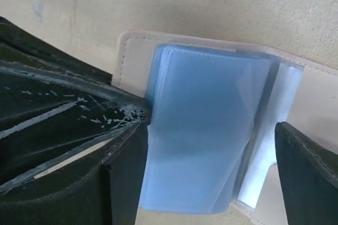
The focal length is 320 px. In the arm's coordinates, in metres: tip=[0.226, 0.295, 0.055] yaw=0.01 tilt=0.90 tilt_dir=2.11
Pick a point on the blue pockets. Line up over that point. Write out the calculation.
Blue pockets: pixel (205, 127)
Spot straight below the gripper: (223, 124)
Gap right in the picture ≈ -0.007 m
Gap up in the picture ≈ -0.002 m
Picture right, in the arm's axes = (cos(yaw), sin(yaw)) = (cos(0.01), sin(0.01)) = (1.000, 0.010)
Picture up, in the arm's axes = (-sin(yaw), cos(yaw)) = (-0.010, 1.000)
Move = gap right * picture right + gap up * picture up = -0.007 * (1.000, 0.010) + (-0.002) * (-0.010, 1.000) = (-0.007, -0.002) m
New position = tip + move = (0.226, 0.295) + (-0.007, -0.002) = (0.219, 0.293) m
Distance to move = sqrt((-0.007)^2 + (-0.002)^2) = 0.007 m
Already lined up (within 0.02 m)? 0.007 < 0.02, so yes
